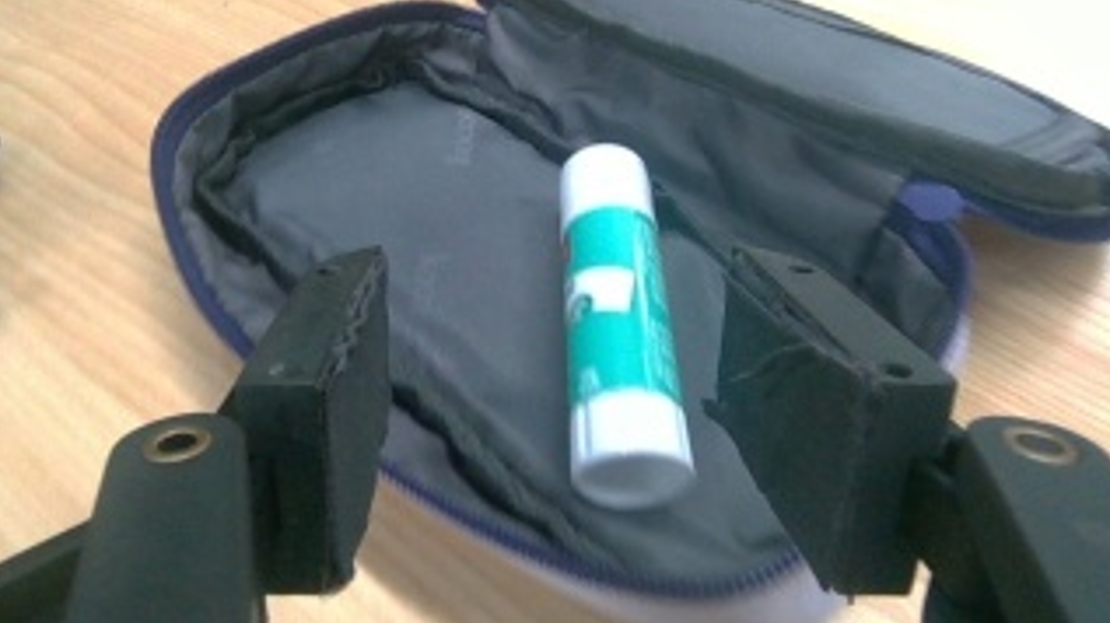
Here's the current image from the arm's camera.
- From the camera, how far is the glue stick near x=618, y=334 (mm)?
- About 170 millimeters
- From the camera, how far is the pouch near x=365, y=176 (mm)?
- About 246 millimeters
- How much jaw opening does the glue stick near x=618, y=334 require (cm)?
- About 2.3 centimeters
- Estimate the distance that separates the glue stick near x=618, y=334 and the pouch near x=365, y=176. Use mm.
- About 111 millimeters
